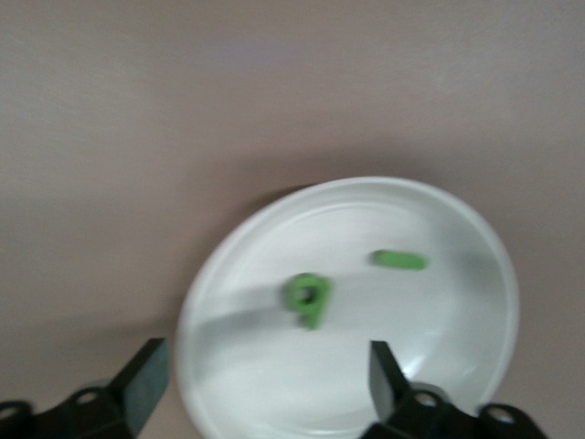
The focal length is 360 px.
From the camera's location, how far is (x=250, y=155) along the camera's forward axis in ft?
0.633

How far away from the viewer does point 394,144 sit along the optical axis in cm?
20.4

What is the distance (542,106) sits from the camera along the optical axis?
213mm

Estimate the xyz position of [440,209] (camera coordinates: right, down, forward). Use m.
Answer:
(0.081, -0.006, 0.197)

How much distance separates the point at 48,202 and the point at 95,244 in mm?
31

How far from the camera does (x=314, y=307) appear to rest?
20.8 centimetres

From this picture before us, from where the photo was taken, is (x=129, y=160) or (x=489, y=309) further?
(x=489, y=309)

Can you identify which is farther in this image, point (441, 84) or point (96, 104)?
point (441, 84)

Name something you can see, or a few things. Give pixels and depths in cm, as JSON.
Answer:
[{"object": "beige plate", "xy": [457, 338], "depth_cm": 23.0}]

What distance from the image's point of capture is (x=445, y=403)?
0.104 meters

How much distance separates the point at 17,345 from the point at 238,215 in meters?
0.144

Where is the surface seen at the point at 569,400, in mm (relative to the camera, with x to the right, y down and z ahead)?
(209, 136, 267)

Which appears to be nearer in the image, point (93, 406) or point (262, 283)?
point (93, 406)

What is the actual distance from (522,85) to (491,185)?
60 millimetres

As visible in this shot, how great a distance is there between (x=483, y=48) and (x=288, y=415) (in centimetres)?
25.1

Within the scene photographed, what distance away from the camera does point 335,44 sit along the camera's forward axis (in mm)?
187

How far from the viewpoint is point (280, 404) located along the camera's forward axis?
22.3 cm

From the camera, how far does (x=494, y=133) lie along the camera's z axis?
0.212m
